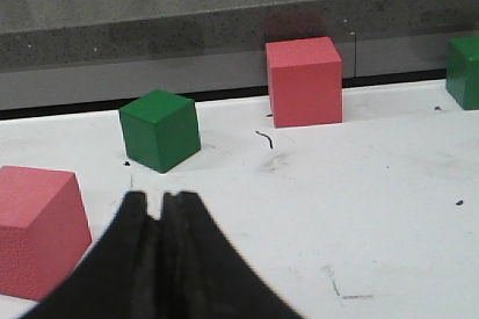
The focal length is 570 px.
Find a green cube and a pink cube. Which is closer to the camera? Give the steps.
Green cube: at (158, 122), depth ≈ 46.0 cm
Pink cube: at (21, 232), depth ≈ 34.0 cm
Compare the depths: 34.0 < 46.0
Closer: pink cube
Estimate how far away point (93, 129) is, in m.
0.567
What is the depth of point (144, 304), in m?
0.076
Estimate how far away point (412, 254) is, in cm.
35.6
